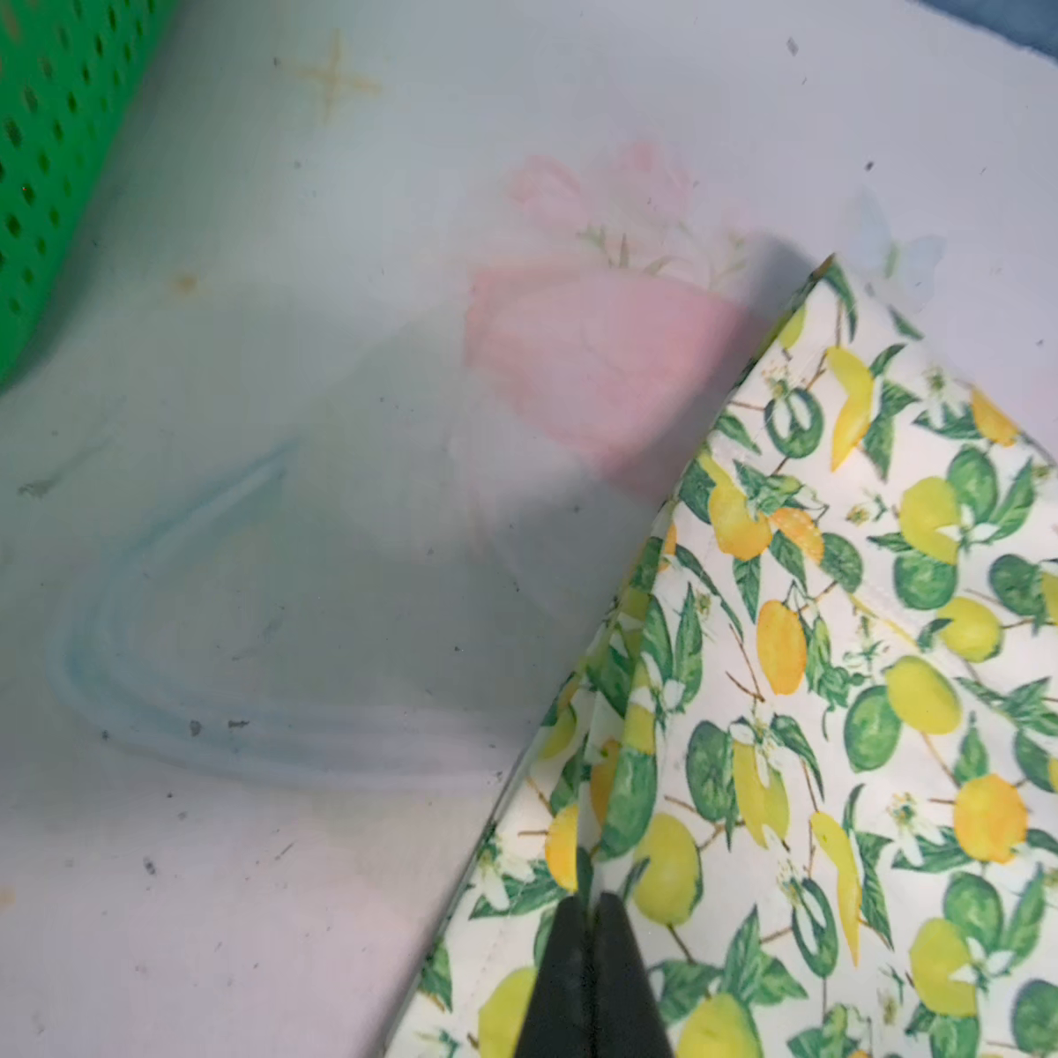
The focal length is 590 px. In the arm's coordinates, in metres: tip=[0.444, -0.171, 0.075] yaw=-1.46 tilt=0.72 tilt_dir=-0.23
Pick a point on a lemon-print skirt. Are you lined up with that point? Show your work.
Lemon-print skirt: at (964, 809)
Going straight down, the gripper lands at: (533, 819)
Error right in the image ≈ 0.132 m
Error up in the image ≈ -0.005 m
Image right, in the arm's axes = (cos(yaw), sin(yaw)) = (cos(-1.46), sin(-1.46)) = (0.111, -0.994)
Image up, in the arm's axes = (-sin(yaw), cos(yaw)) = (0.994, 0.111)
Move = error right * image right + error up * image up = 0.132 * (0.111, -0.994) + (-0.005) * (0.994, 0.111) = (0.010, -0.132) m
Target = tip + move = (0.444, -0.171) + (0.010, -0.132) = (0.454, -0.303) m
Length of the move = sqrt(0.010^2 + (-0.132)^2) = 0.132 m
Lined up (within 0.02 m)? 0.132 >= 0.02, so no
